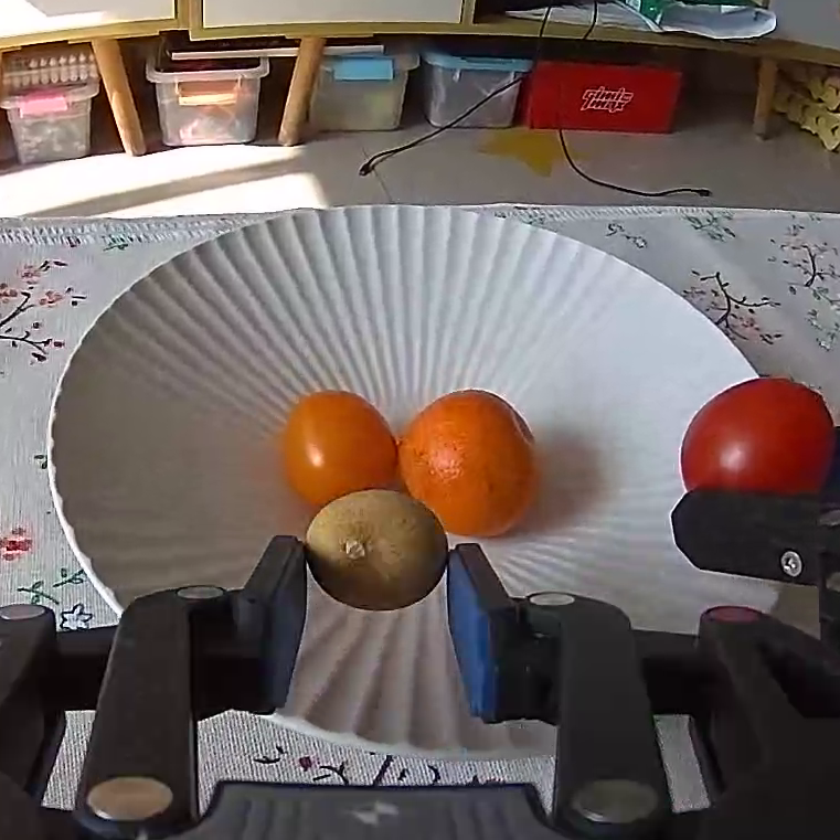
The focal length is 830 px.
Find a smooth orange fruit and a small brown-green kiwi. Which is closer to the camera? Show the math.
Smooth orange fruit: pixel (469, 470), depth ≈ 21.0 cm
Small brown-green kiwi: pixel (378, 550), depth ≈ 14.5 cm
Compare the depths: 14.5 < 21.0
Closer: small brown-green kiwi
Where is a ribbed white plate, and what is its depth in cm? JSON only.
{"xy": [402, 306], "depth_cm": 28.4}
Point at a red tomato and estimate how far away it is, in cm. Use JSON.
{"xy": [764, 435], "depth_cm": 16.0}
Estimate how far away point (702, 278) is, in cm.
37.0
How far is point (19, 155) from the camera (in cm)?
105.2
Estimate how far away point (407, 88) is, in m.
1.208
